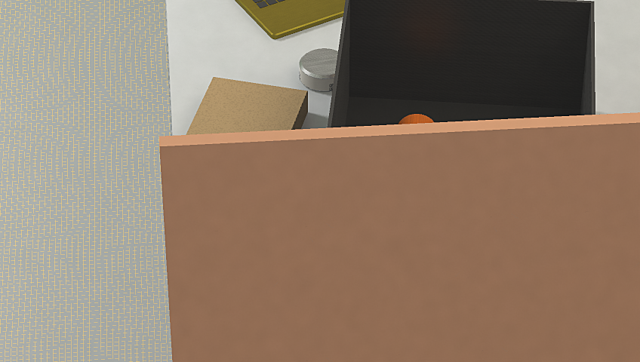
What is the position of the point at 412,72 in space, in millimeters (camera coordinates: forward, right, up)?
(3629, 154, 182)

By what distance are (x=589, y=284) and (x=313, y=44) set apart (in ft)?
3.573

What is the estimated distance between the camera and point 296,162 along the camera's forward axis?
2.668 metres

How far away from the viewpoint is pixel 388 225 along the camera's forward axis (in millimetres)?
2745

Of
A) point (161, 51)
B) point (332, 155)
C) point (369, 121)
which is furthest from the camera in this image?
point (161, 51)

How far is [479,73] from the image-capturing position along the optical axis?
11.872ft

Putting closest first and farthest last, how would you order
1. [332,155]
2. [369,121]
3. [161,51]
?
[332,155]
[369,121]
[161,51]

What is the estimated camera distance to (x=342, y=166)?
2.678 metres

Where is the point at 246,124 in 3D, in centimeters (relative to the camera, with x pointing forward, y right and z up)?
(354.8, -12.0, 9.3)

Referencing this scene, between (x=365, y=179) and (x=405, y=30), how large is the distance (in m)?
0.920

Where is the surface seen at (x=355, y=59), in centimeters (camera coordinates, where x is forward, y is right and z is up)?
(362.3, 5.8, 20.3)

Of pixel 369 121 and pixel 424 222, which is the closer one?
pixel 424 222

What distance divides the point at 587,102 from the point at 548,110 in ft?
0.717

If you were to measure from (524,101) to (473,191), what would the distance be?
94.9 cm

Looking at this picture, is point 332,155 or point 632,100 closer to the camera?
point 332,155

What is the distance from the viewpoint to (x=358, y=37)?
141.49 inches

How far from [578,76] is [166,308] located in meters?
1.002

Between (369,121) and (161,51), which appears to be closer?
(369,121)

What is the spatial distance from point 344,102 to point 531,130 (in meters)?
0.920

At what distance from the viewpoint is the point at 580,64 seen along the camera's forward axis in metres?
3.588

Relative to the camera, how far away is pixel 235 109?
3.577 meters

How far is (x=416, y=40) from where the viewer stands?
3.587 meters

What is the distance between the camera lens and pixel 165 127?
4593mm
